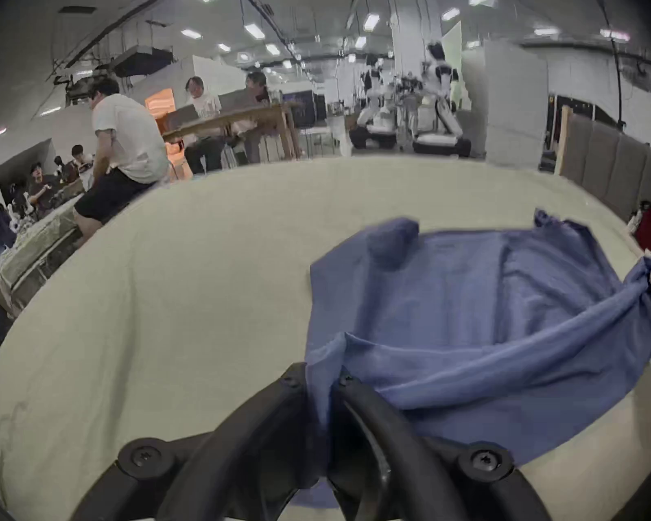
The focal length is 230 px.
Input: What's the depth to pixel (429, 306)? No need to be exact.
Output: It's roughly 21 cm from the lens.
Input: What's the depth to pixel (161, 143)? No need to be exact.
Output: It's roughly 102 cm from the lens.
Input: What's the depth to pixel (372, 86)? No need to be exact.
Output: It's roughly 263 cm from the lens.
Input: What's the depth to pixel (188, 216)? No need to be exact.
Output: It's roughly 47 cm from the lens.
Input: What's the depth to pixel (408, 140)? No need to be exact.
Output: It's roughly 319 cm from the lens.
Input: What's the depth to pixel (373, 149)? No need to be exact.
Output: It's roughly 313 cm from the lens.
